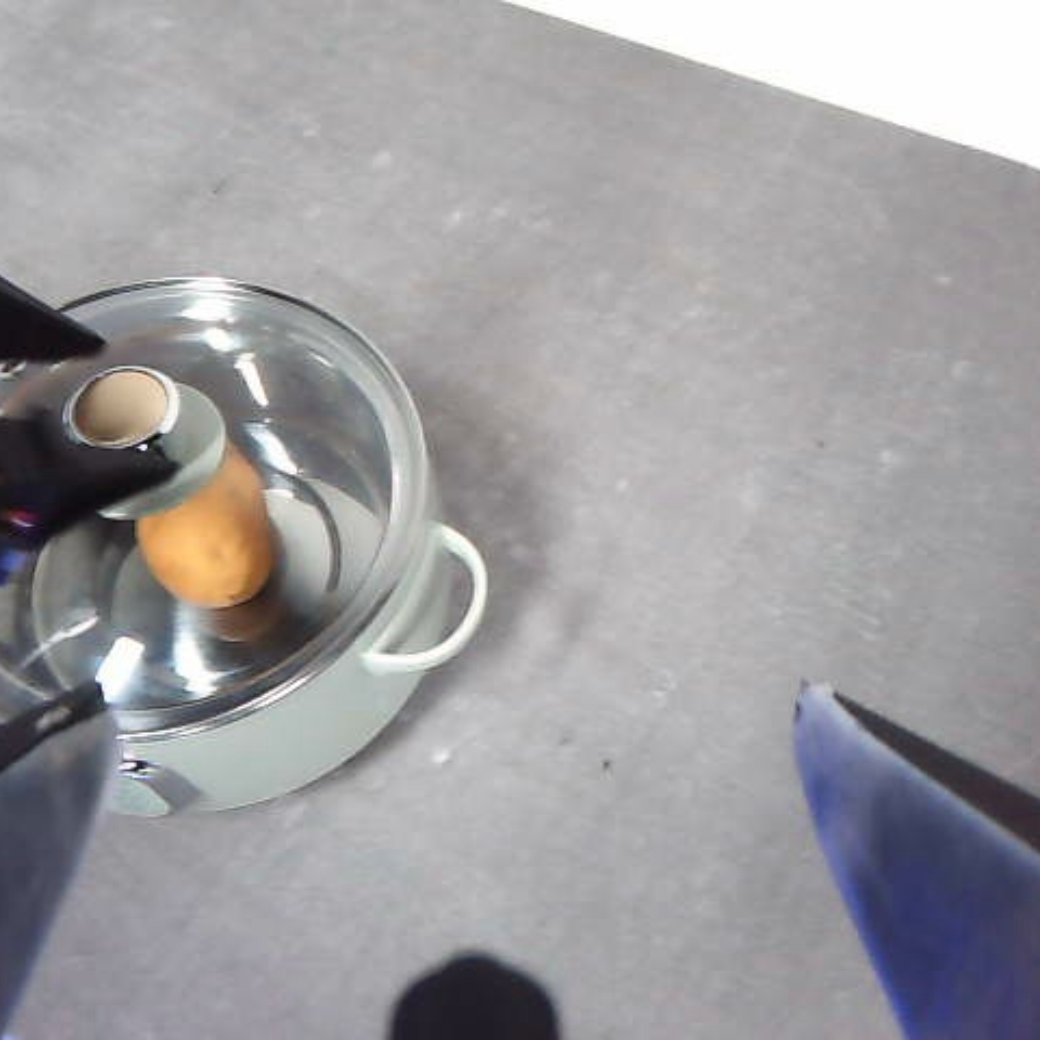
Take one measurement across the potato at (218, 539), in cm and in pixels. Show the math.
True span ≈ 6.3 cm
Edges: (165, 586), (265, 500)
Apparent span = sqrt((265 - 165)^2 + (586 - 500)^2) = 132 px
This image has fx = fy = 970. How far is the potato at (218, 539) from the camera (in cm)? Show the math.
Depth = focal length * true span / apparent span = 970 * 6.3 / 132 = 46.3 cm
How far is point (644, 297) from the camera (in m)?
0.649
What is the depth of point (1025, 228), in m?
0.658
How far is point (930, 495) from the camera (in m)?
0.569
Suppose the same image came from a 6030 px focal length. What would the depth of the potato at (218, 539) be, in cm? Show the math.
Depth = focal length * true span / apparent span = 6030 * 6.3 / 132 = 287.8 cm
